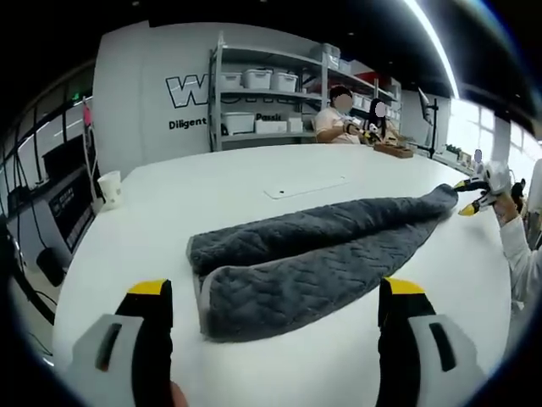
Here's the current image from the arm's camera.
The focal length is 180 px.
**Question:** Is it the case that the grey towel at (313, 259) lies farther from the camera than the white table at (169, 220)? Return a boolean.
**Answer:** false

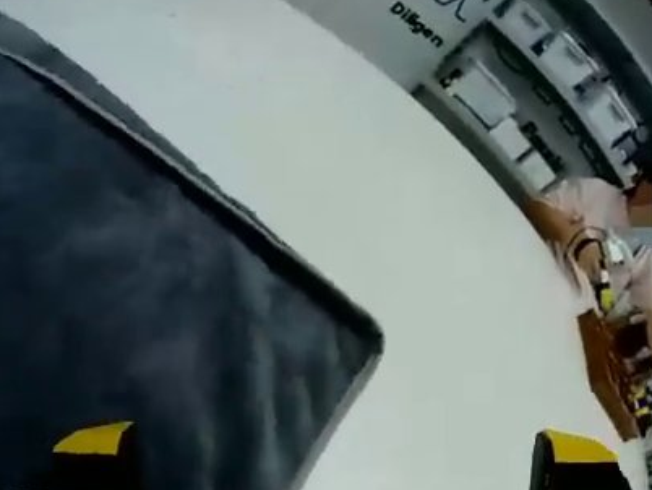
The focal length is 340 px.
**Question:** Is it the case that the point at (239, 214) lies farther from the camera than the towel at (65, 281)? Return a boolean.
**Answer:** true

